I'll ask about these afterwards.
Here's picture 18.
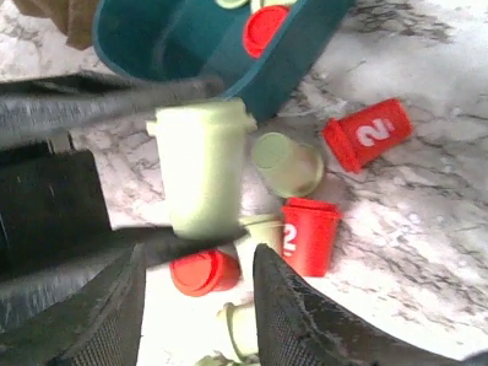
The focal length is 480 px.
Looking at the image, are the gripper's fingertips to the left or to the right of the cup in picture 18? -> Left.
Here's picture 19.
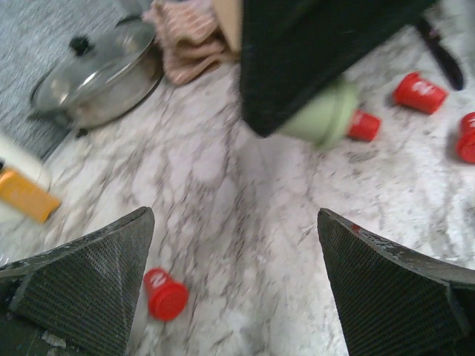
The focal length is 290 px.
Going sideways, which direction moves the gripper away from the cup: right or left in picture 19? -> Left.
